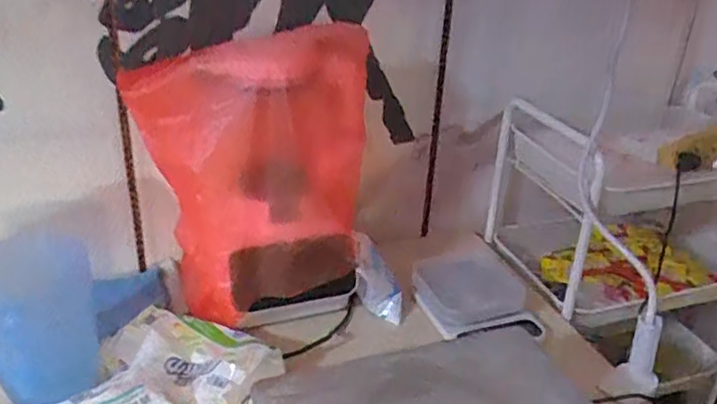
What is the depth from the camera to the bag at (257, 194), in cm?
85.3
